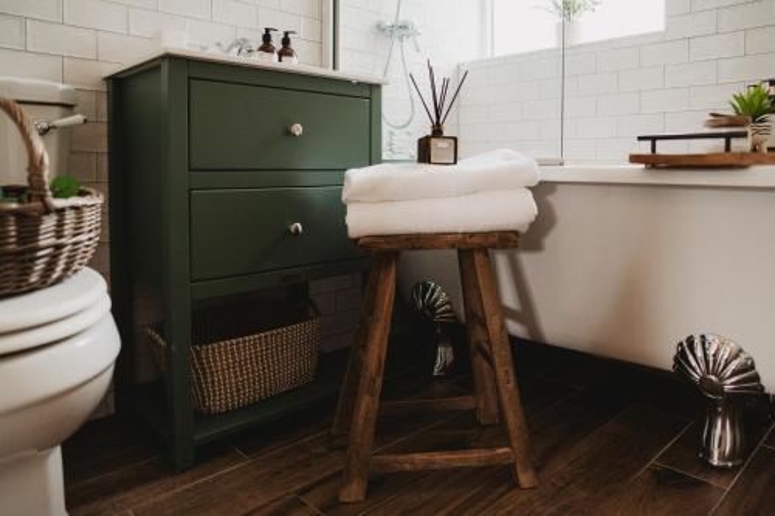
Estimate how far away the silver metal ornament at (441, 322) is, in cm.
199.6
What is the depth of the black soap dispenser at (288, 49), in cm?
173.4
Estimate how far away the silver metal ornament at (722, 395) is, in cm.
142.6
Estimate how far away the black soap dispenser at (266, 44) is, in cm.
171.8
